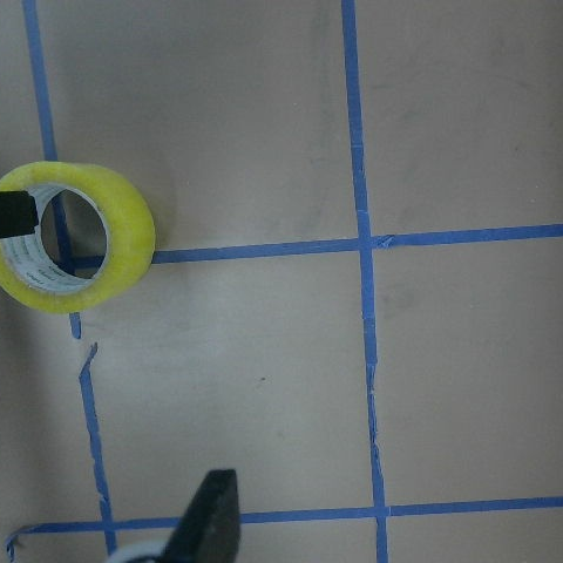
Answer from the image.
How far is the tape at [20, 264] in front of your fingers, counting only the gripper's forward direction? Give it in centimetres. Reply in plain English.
Along where the gripper points, the separation between its tips and the tape at [20, 264] is 25.2 centimetres.
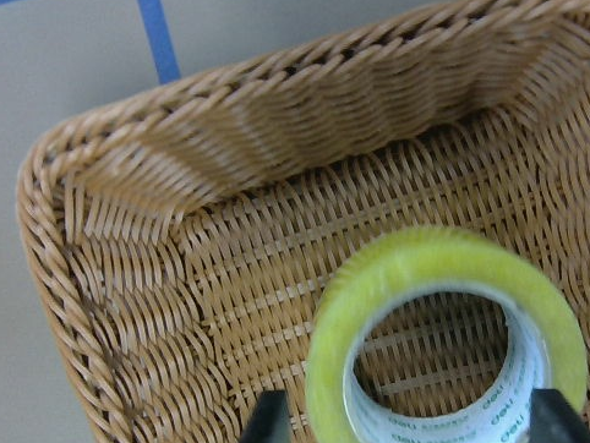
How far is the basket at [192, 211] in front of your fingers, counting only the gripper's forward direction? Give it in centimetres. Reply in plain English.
Along where the gripper points, the separation between its tips and the basket at [192, 211] is 11.9 centimetres.
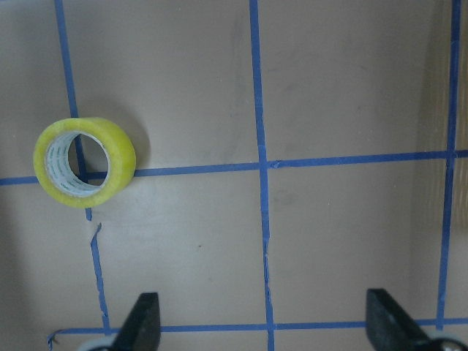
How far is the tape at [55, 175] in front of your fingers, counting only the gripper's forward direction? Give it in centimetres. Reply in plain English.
Along where the gripper points, the separation between its tips and the tape at [55, 175] is 26.8 centimetres.
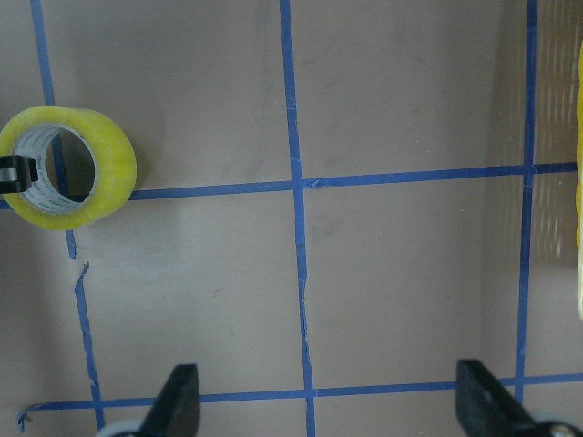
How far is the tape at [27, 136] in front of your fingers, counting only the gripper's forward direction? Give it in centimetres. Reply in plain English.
Along where the gripper points, the separation between its tips and the tape at [27, 136] is 22.5 centimetres.
